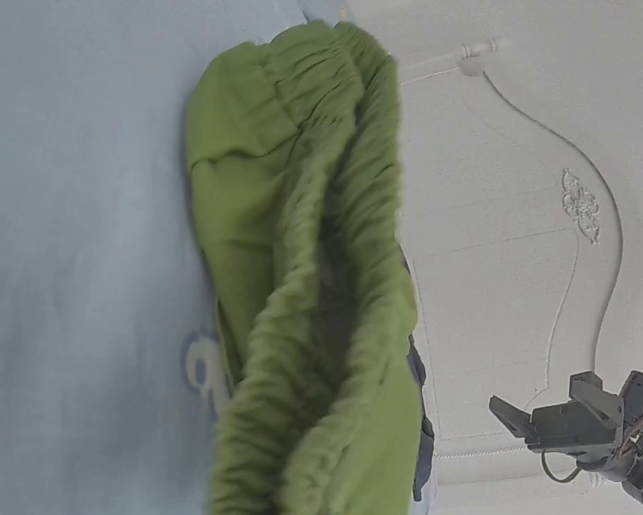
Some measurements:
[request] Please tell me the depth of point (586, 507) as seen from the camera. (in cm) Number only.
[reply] 63.3
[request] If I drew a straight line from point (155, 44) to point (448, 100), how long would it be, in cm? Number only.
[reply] 125.4
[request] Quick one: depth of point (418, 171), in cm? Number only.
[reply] 113.9
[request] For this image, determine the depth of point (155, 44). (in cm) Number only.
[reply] 13.3
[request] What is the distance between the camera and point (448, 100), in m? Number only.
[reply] 1.197
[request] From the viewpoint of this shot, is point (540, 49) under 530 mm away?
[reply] nope
